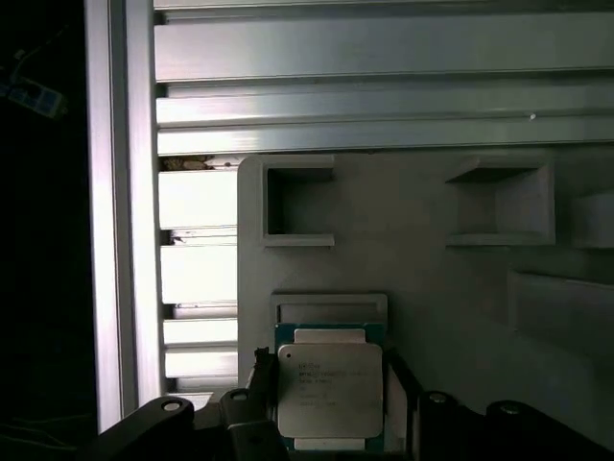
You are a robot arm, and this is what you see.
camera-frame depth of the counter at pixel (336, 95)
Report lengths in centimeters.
Approximately 20.6 cm.
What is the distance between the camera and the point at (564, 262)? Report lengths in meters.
Maybe 0.200 m.
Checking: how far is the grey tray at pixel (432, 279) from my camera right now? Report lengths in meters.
0.198 m from the camera.
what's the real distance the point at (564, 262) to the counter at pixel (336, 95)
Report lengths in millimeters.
roughly 151 mm
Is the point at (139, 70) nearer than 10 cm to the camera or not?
Nope
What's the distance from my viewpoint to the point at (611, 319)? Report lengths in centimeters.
13.2 cm or so.
